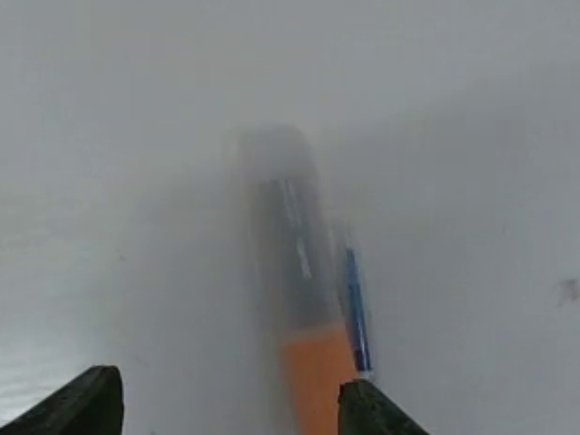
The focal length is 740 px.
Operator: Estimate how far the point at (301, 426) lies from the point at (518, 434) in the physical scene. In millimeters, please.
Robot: About 85 mm, straight-line.
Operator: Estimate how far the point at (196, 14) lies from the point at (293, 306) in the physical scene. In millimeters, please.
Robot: About 114 mm, straight-line.
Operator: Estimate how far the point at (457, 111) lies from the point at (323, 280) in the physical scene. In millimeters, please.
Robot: About 84 mm, straight-line.
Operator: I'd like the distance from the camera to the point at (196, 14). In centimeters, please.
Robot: Estimated at 28.2 cm.
